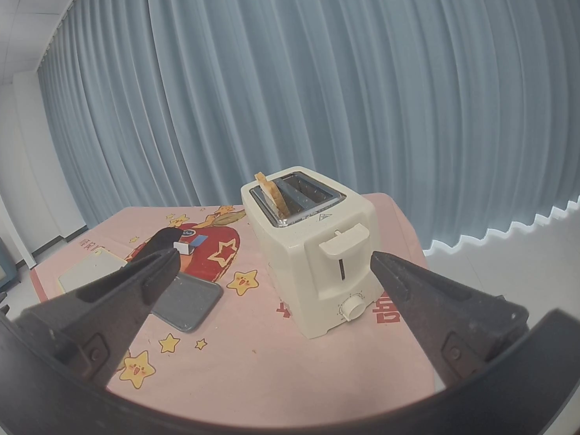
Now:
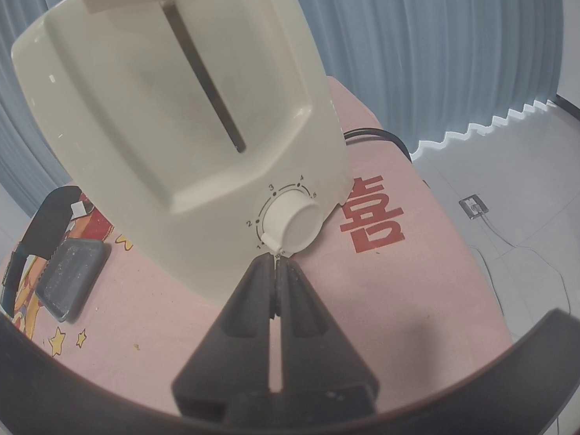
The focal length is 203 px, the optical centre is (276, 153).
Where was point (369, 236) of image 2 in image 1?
[384, 317]
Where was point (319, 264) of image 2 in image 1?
[360, 325]
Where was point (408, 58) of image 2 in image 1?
[459, 161]
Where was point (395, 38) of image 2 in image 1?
[450, 142]
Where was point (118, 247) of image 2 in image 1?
[230, 291]
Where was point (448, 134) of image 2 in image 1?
[489, 231]
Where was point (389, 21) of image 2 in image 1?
[446, 127]
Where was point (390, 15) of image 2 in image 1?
[448, 122]
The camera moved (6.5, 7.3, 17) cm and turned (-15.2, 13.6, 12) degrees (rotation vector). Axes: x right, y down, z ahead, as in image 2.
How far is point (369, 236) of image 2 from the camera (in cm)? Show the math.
Same point in image 1: (384, 317)
Lens distortion: too large to triangulate
Depth ~ 11.8 cm
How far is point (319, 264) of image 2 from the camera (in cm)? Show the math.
Same point in image 1: (360, 325)
Lens distortion: too large to triangulate
Depth ~ 11.5 cm
